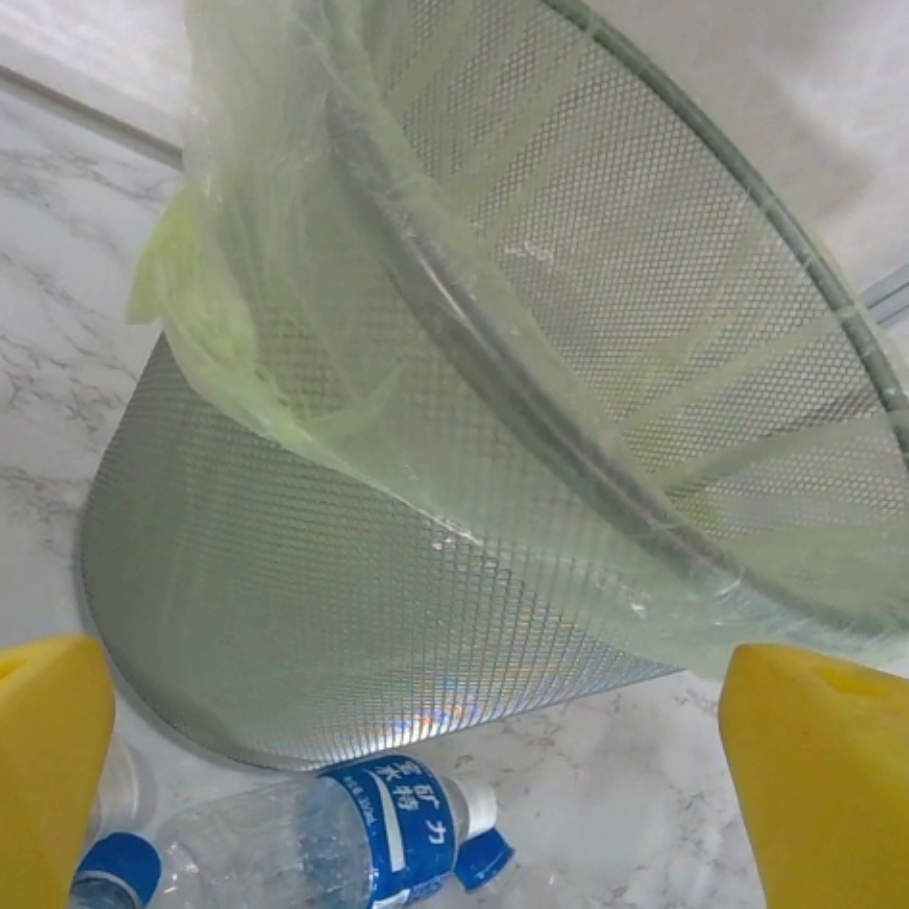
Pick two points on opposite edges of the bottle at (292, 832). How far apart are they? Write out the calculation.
Real size: about 15.0 cm
Opposite edges: (160, 832), (481, 832)
Size in pixels = 481 - 160 = 321 px
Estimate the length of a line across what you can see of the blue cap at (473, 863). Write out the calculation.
Real size: about 3.0 cm
Opposite edges: (456, 876), (505, 843)
Size in pixels = sqrt((505 - 456)^2 + (876 - 843)^2) = 59 px
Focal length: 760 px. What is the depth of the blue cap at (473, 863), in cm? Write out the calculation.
Depth = focal length * real size / size in pixels = 760 * 3.0 / 59 = 38.6 cm
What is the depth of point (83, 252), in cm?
45.3
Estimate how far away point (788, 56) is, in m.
0.540
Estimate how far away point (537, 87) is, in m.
0.315
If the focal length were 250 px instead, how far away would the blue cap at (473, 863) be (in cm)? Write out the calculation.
Depth = focal length * real size / size in pixels = 250 * 3.0 / 59 = 12.7 cm
